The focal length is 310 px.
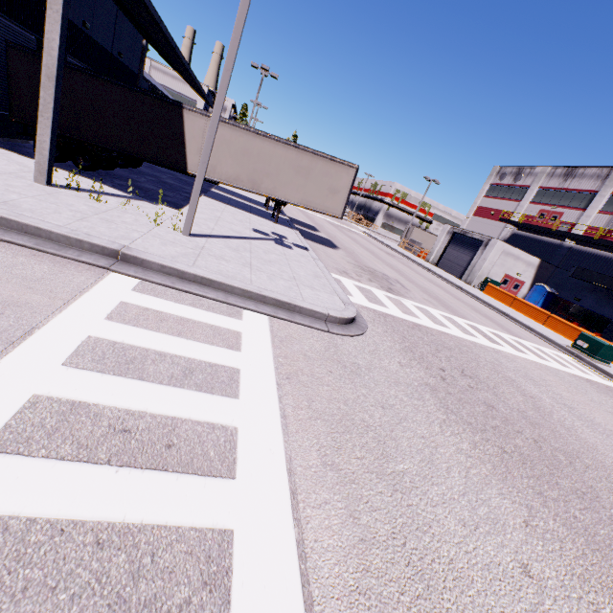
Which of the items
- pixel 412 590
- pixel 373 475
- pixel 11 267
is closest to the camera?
pixel 412 590

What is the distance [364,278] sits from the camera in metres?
13.9

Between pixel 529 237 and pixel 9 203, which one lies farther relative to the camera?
pixel 529 237

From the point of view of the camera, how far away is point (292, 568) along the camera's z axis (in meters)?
2.31

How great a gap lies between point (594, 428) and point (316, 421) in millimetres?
8208

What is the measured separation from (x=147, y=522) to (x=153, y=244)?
565 centimetres

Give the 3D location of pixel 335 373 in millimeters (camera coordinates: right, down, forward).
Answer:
(496, 1129, 5199)

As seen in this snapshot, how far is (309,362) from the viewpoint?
5180 mm

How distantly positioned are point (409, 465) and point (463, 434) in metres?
1.73

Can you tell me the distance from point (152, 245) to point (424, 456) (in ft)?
20.8

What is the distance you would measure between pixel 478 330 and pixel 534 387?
451cm

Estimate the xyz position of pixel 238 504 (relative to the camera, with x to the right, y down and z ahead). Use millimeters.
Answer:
(-570, 1669, 2586)

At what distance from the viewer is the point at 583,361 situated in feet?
52.9

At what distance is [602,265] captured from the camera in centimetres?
2756

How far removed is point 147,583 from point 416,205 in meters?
77.5

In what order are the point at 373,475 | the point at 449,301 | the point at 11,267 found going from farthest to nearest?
the point at 449,301 → the point at 11,267 → the point at 373,475

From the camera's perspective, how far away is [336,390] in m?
4.73

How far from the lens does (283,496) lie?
2807mm

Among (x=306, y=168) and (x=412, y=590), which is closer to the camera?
(x=412, y=590)

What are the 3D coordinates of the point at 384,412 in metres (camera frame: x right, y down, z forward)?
(1.20, 1.62, 4.70)

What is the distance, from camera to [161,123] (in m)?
13.8

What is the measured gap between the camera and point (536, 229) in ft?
102

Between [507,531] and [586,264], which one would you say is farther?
[586,264]
